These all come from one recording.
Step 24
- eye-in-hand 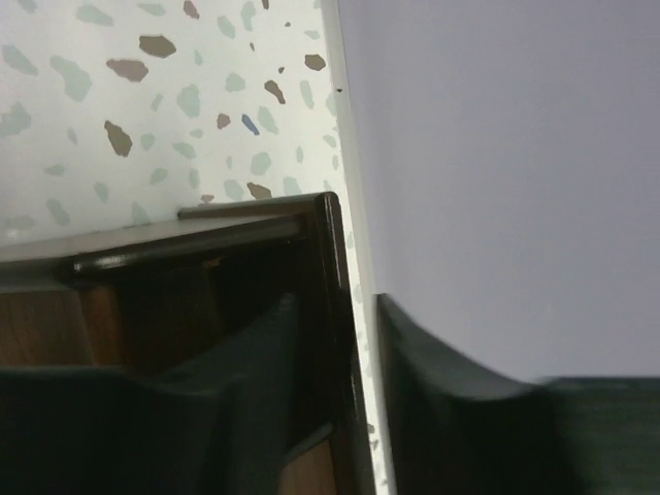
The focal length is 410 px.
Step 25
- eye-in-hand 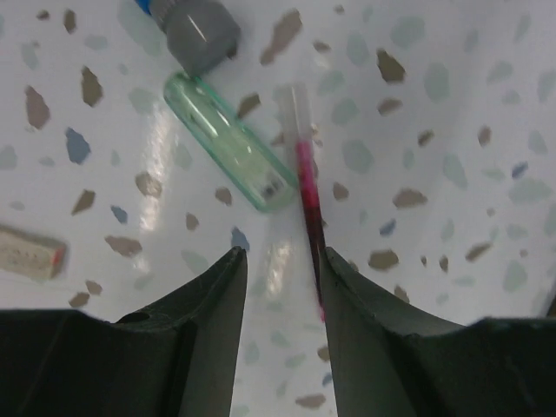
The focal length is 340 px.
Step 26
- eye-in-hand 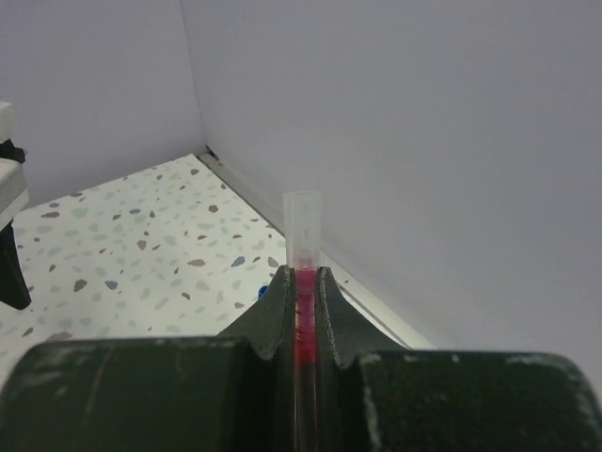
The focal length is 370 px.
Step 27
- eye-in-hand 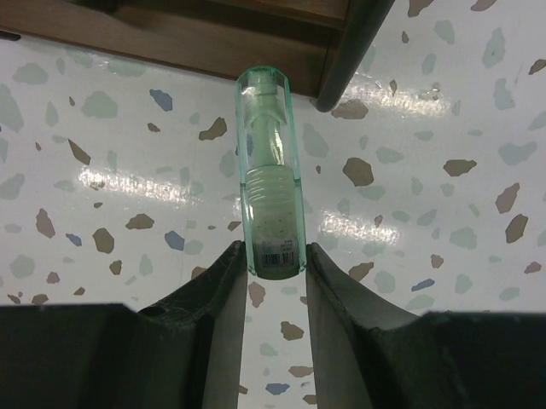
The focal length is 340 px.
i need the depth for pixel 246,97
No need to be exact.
about 131 mm
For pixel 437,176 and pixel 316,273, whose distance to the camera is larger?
pixel 437,176
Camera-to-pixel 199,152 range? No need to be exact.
about 208 mm
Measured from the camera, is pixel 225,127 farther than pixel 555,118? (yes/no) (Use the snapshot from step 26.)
yes
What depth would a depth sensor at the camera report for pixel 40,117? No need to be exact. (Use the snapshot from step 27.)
about 203 mm
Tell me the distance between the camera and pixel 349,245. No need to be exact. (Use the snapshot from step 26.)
about 465 mm
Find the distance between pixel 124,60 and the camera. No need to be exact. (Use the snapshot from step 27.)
about 192 mm
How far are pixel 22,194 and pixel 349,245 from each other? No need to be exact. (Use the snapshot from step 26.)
about 340 mm
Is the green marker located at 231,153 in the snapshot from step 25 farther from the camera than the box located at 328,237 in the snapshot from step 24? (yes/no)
yes
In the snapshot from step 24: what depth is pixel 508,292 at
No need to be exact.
about 296 mm
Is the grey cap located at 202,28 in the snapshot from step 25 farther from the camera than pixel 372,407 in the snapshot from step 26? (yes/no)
yes
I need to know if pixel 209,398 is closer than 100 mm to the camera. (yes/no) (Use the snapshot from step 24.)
yes
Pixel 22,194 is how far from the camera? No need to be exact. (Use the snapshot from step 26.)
about 198 mm
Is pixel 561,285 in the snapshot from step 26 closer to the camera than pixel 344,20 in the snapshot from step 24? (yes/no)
yes
